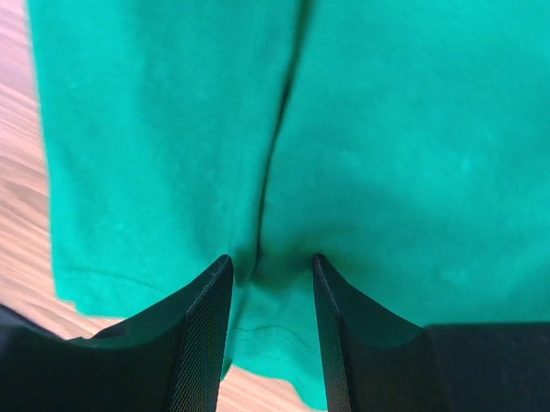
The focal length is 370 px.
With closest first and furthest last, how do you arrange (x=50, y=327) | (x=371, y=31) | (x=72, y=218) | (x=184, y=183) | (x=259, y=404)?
(x=371, y=31) → (x=184, y=183) → (x=72, y=218) → (x=259, y=404) → (x=50, y=327)

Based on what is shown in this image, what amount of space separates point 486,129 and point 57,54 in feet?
0.543

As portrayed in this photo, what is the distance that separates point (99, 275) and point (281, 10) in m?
0.160

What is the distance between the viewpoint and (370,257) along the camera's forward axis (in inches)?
5.71

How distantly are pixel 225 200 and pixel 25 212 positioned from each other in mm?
129

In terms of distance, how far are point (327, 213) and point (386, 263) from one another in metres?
0.031

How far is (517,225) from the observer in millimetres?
123

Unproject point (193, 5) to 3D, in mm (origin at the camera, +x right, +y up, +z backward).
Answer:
(-28, 69, -126)

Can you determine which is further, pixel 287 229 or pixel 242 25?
pixel 287 229

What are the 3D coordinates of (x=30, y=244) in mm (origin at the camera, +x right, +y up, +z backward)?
(-145, -23, -218)

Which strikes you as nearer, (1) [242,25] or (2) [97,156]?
(1) [242,25]

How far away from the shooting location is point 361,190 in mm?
136

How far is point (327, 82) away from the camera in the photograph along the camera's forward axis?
12.3 centimetres

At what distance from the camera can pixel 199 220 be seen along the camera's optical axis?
0.162 meters

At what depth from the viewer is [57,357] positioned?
0.042 meters

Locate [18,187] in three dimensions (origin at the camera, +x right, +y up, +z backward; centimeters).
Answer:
(-13.8, 1.0, -19.8)

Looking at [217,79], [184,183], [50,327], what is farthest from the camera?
[50,327]

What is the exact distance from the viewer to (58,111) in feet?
0.535

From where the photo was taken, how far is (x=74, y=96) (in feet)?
0.516

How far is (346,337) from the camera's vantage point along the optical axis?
0.071 metres

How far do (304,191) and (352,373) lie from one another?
3.38 inches

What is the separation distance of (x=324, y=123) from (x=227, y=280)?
6.6 centimetres
